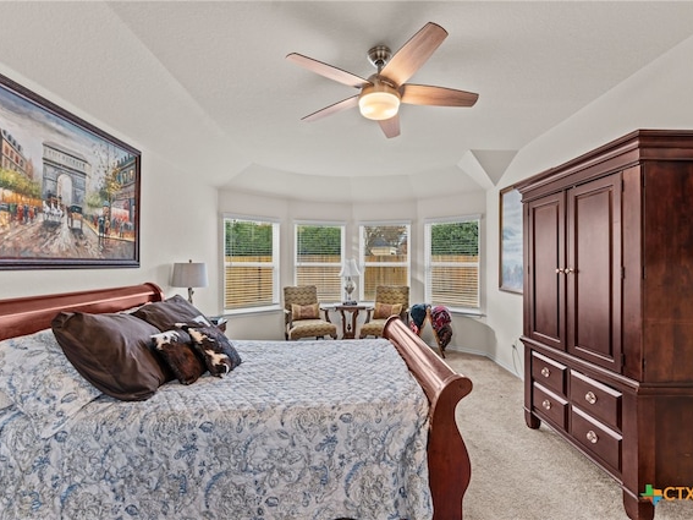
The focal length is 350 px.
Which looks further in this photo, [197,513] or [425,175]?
[425,175]

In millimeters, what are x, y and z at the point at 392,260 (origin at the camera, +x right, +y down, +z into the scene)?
(793, 1, 6007)

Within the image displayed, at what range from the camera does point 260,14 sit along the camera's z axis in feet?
6.45

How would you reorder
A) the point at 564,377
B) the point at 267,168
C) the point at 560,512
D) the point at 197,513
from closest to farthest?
1. the point at 197,513
2. the point at 560,512
3. the point at 564,377
4. the point at 267,168

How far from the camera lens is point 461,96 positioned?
224 centimetres

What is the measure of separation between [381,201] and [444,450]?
4.74 m

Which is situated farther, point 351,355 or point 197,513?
point 351,355

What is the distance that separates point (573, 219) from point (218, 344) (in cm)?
244

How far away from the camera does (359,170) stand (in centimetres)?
518

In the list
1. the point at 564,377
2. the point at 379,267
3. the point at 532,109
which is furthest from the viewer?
the point at 379,267

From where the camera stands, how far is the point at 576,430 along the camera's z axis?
227cm

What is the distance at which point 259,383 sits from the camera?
6.53ft

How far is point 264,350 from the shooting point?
2.75 meters

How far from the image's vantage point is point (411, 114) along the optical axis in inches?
130

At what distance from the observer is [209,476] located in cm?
157

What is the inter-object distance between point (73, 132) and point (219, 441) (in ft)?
7.18

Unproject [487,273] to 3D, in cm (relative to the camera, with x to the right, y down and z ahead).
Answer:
(203, 19, 506)

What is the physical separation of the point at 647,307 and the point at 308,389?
1810 mm

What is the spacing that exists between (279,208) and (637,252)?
4779 millimetres

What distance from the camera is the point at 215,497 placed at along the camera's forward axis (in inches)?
61.7

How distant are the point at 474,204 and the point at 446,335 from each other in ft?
6.37

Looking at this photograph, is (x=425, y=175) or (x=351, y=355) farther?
(x=425, y=175)

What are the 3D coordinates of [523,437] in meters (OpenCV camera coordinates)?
(1.35, 1.35, 2.67)
